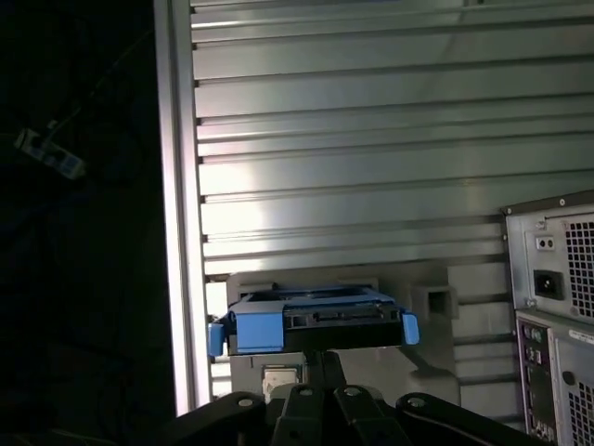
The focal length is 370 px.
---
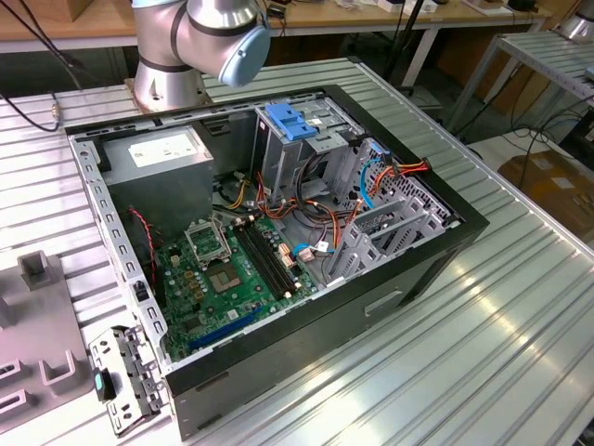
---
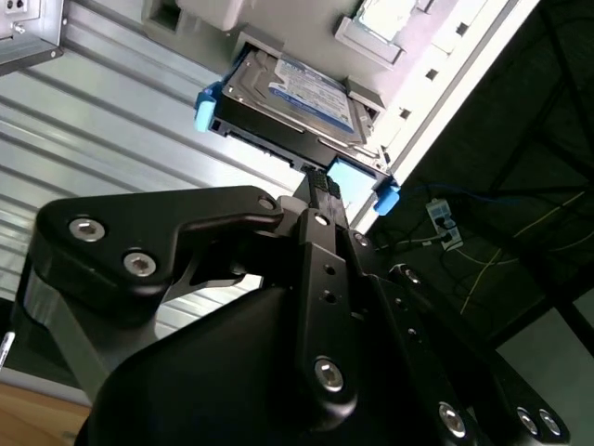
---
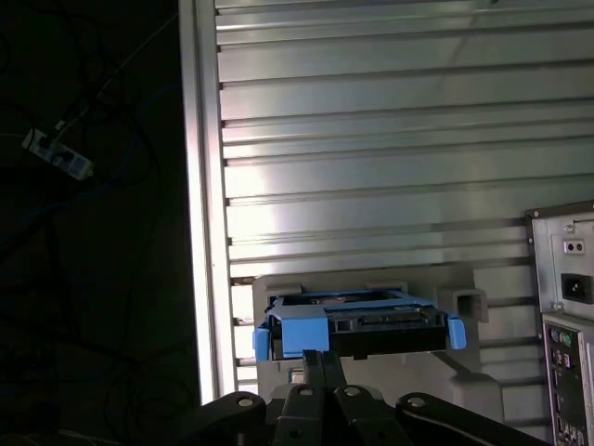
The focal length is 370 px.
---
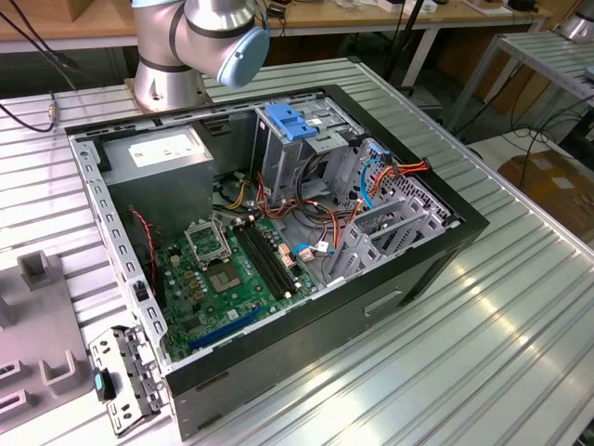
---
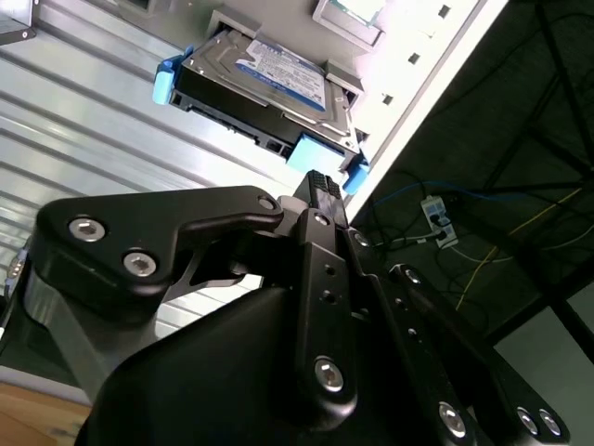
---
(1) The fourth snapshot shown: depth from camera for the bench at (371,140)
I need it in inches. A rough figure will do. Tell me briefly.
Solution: Close to 15 inches.
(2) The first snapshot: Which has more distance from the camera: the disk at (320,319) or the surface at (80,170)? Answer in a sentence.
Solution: The farther one is the surface at (80,170).
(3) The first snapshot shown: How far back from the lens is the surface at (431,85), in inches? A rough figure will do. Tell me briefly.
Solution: Approximately 15 inches.
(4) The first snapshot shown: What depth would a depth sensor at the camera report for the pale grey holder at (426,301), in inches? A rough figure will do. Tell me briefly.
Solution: Roughly 12 inches from the viewpoint.
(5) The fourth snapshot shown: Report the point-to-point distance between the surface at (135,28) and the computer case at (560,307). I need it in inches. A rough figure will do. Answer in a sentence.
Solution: My estimate is 55 inches.
